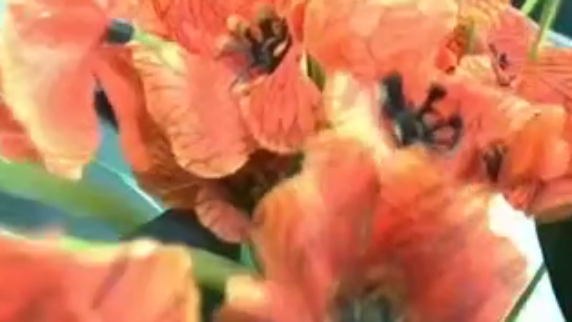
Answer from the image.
Input: What distance is the point at (219,208) from the camera at? Tell me briefly.
Output: Measured from the camera, the point at (219,208) is 90 millimeters away.
Input: How far are the point at (561,191) and the point at (110,48) from each other? Tell me briefly.
Output: Measured point to point, the point at (561,191) and the point at (110,48) are 73 millimeters apart.
Input: For this image, is the point at (449,199) less than 65 millimeters away from the camera? True or false?
Output: false
Input: I need to know if the point at (101,24) is closer than 190 millimeters to the camera. True or false?
Output: true
